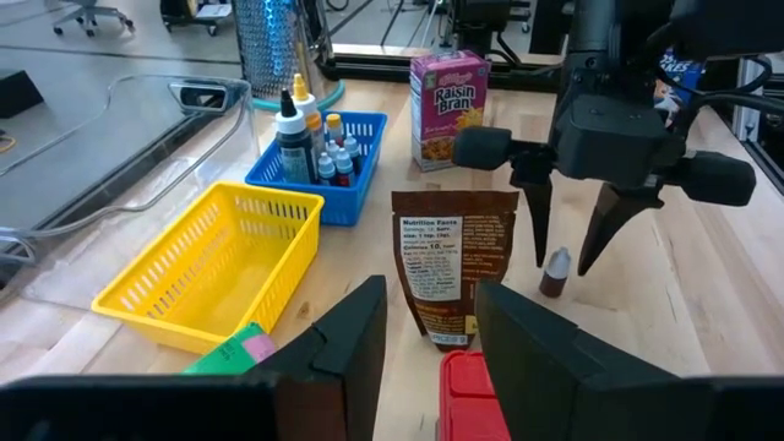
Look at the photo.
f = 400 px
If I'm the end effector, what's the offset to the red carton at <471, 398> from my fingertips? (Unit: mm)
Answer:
It's 25 millimeters to the right, 87 millimeters down and 52 millimeters forward.
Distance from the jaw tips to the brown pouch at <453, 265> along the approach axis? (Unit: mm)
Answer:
I'd say 144 millimeters.
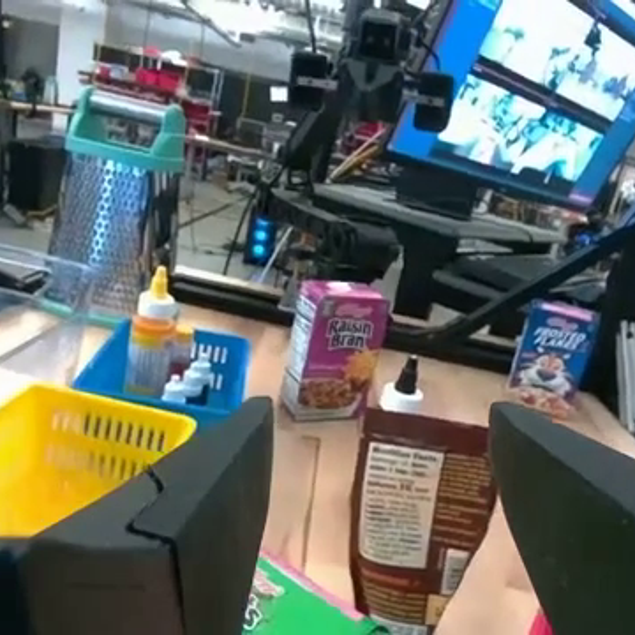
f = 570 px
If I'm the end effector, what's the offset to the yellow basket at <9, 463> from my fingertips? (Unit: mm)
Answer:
It's 206 millimeters to the left, 142 millimeters down and 197 millimeters forward.
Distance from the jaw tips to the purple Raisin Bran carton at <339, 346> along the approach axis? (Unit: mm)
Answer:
I'd say 395 millimeters.
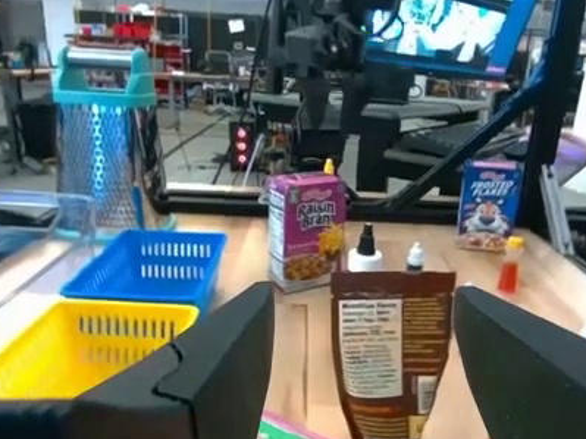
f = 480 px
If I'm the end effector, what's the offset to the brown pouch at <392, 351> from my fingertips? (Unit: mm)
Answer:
It's 33 millimeters to the right, 123 millimeters down and 155 millimeters forward.
